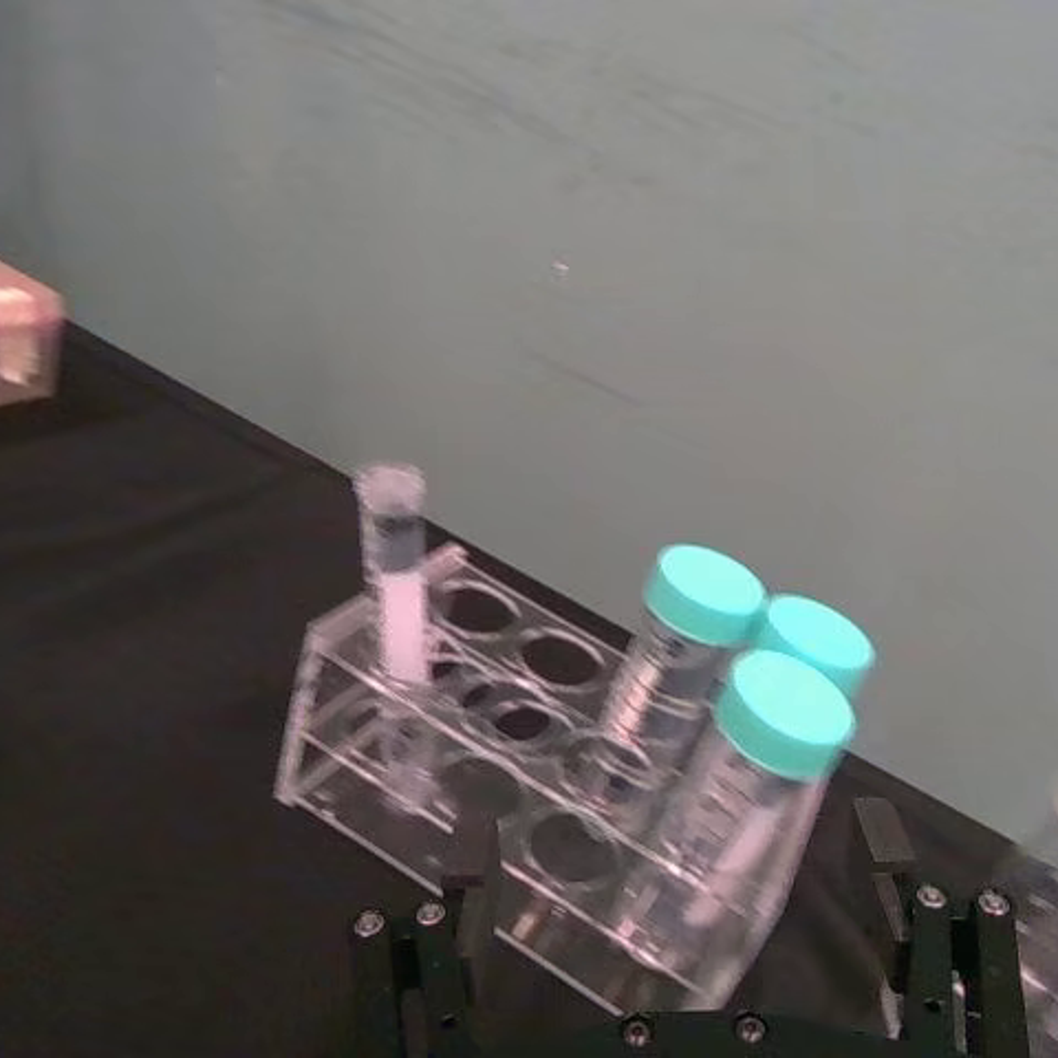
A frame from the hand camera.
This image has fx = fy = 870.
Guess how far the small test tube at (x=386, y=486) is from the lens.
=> About 24.5 cm
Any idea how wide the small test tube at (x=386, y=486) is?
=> About 1.8 cm
